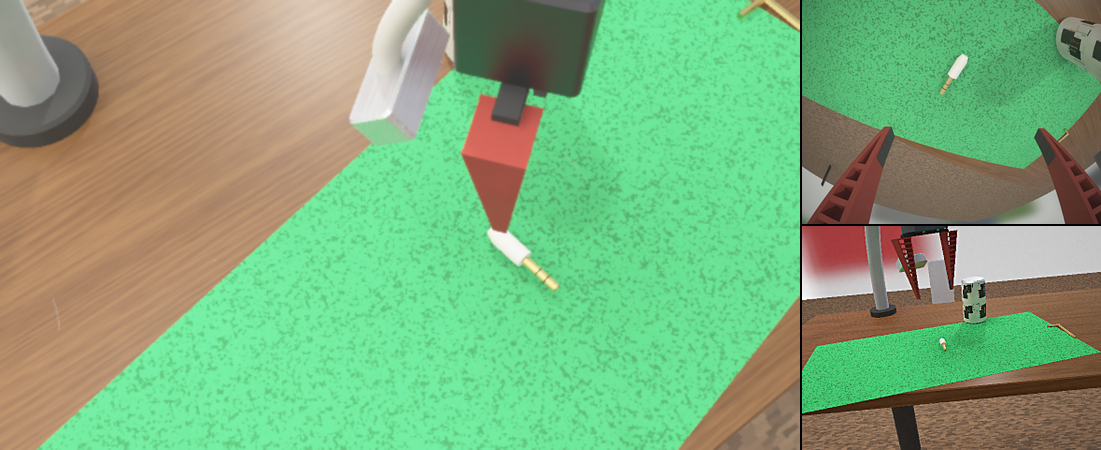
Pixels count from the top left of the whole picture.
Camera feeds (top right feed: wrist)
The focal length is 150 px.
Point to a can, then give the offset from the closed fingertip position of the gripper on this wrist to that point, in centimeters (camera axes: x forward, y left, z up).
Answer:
(1080,44), offset (2.5, -13.3, 8.6)

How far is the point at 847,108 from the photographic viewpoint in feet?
0.712

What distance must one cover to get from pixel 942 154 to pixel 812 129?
7.416 ft

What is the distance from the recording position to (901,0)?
0.416 ft

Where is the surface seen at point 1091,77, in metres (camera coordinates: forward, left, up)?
(0.182, -0.265, 0.066)

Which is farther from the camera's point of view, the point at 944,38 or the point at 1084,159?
the point at 1084,159

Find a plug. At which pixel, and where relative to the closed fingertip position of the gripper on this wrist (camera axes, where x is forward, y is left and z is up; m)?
(954,71), offset (0.094, 0.005, 0.061)

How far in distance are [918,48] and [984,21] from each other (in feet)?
0.283

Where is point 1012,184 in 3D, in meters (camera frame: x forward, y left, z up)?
(2.334, -1.139, -1.347)

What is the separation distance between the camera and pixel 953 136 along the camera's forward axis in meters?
0.261

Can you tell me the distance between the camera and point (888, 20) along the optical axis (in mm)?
140

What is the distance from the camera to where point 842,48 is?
6.06 inches

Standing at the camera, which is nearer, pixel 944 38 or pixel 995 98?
pixel 944 38

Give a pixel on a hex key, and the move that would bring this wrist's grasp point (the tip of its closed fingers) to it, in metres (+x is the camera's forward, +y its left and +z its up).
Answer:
(1064,136), offset (0.194, -0.260, -0.045)

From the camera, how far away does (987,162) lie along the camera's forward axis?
0.321 meters

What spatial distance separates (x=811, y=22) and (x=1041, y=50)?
0.342 m

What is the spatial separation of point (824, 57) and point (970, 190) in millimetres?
2722

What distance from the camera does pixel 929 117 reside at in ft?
0.764

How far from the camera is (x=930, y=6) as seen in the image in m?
0.135

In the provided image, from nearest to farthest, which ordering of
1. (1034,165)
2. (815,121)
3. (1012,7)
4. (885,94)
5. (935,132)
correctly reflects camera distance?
(1012,7) < (885,94) < (935,132) < (1034,165) < (815,121)
